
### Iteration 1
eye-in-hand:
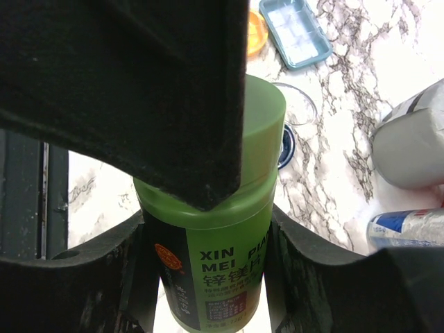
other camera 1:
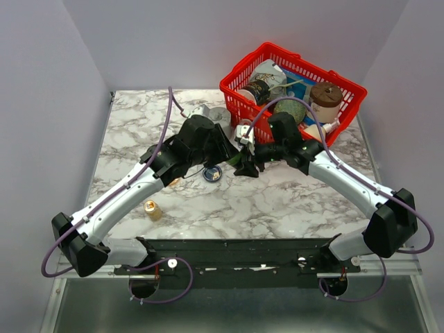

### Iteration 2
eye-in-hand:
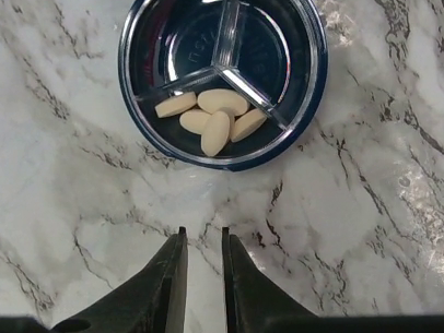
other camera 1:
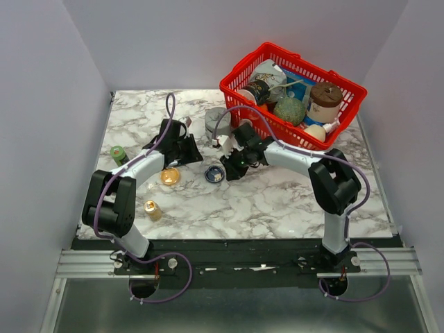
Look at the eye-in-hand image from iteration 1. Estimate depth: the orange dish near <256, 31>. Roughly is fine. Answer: It's 38 cm away.
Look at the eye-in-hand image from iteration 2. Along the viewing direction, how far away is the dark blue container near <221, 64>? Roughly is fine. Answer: Estimated at 15 cm.
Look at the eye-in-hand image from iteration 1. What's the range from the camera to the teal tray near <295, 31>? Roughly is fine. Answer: I'd say 38 cm.
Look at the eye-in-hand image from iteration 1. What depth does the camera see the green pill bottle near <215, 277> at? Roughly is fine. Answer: 10 cm, roughly.
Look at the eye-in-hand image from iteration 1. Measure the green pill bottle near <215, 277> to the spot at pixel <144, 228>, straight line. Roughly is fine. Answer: About 3 cm.
